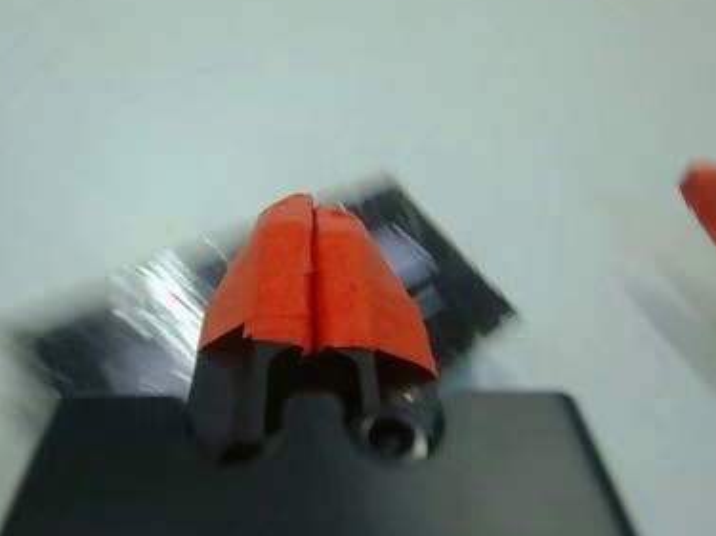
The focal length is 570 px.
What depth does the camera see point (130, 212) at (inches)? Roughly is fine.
6 inches from the camera.
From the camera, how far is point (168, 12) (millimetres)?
About 220 millimetres from the camera.
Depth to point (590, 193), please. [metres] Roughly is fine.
That's 0.27 metres.
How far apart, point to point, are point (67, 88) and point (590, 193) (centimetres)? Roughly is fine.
About 22 centimetres.
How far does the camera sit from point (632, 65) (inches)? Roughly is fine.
Its depth is about 16 inches.
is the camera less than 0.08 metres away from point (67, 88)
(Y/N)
N
